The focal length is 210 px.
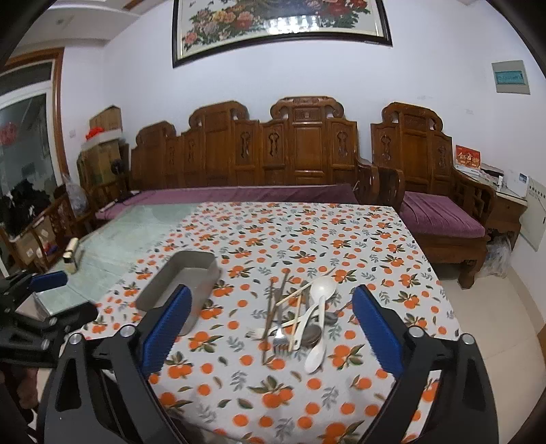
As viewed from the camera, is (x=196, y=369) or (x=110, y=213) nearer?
(x=196, y=369)

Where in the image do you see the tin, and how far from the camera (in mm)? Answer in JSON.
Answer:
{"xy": [190, 275], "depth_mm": 488}

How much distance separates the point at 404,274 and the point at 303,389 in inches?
14.05

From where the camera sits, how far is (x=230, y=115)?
1.427 metres

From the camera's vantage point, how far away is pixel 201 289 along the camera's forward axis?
40.0 cm

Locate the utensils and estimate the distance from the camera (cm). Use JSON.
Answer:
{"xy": [296, 317], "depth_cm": 35.8}

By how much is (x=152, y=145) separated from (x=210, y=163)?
71.0cm

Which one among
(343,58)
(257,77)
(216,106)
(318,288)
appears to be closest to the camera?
(318,288)

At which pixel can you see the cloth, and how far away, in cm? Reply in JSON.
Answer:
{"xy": [307, 232], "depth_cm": 64.2}

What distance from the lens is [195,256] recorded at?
0.500 m

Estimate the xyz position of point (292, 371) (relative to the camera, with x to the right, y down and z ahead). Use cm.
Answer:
(3.2, 21.7, 27.2)

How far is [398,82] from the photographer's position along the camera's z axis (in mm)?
1031

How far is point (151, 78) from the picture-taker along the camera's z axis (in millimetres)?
1382

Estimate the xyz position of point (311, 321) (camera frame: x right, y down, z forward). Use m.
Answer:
(0.072, 0.166, 0.354)

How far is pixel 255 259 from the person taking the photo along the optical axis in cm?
54.1

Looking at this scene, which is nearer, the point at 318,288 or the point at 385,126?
the point at 318,288

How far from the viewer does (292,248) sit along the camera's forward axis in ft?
1.875

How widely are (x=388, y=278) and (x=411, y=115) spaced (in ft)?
4.471

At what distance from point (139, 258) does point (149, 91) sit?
72.94 inches

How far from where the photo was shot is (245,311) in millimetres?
389
